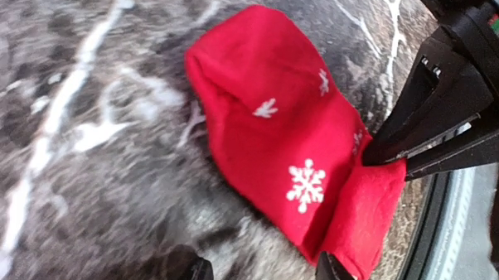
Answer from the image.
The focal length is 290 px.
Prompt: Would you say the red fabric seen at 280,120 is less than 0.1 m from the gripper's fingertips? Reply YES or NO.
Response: YES

